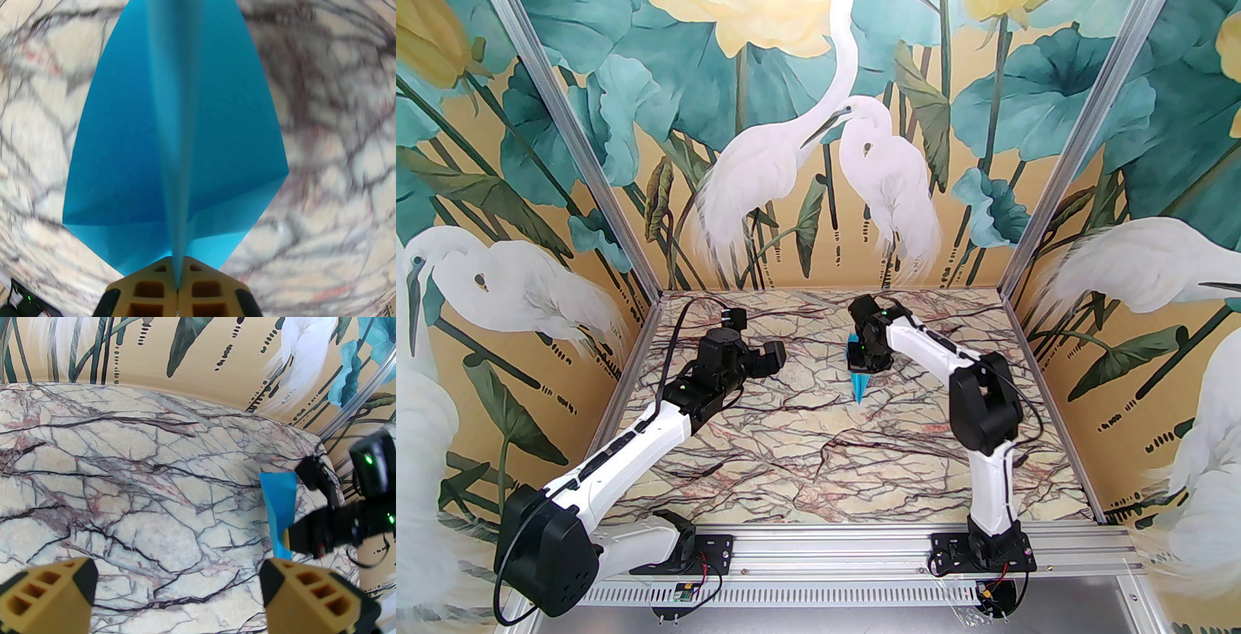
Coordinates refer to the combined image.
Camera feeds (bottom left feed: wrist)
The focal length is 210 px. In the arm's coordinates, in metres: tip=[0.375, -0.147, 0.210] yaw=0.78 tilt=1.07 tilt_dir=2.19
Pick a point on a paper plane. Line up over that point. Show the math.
Paper plane: at (279, 509)
Spot straight below the gripper: (128, 578)
Gap right in the picture ≈ 0.207 m
Gap up in the picture ≈ 0.089 m
Picture right, in the arm's axes = (cos(yaw), sin(yaw)) = (cos(0.78), sin(0.78)) = (0.711, 0.703)
Picture up, in the arm's axes = (-sin(yaw), cos(yaw)) = (-0.703, 0.711)
Move = gap right * picture right + gap up * picture up = 0.207 * (0.711, 0.703) + 0.089 * (-0.703, 0.711) = (0.085, 0.209) m
Target = tip + move = (0.375, -0.147) + (0.085, 0.209) = (0.460, 0.062) m
Distance to move = sqrt(0.085^2 + 0.209^2) = 0.226 m
Lined up to begin with (within 0.02 m)? 0.226 >= 0.02, so no
